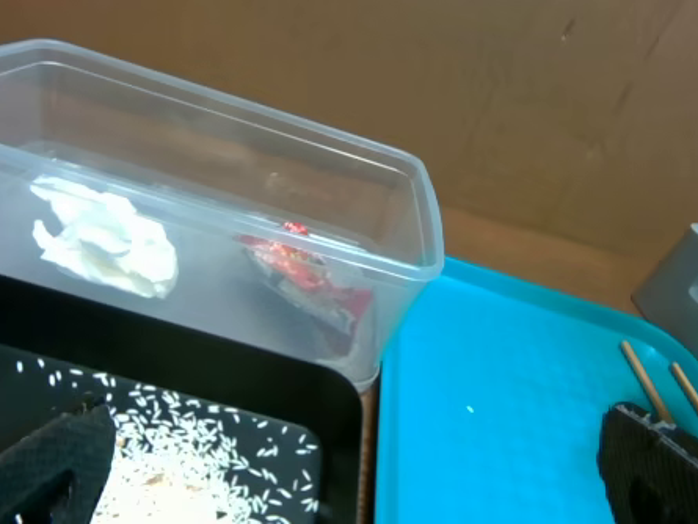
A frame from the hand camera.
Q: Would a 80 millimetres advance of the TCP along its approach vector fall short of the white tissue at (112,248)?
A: Yes
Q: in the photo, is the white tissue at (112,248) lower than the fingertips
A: No
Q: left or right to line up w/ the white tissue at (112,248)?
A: Left
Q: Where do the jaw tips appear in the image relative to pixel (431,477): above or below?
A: Above
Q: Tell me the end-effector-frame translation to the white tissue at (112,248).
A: 133 millimetres left, then 52 millimetres down, then 174 millimetres forward
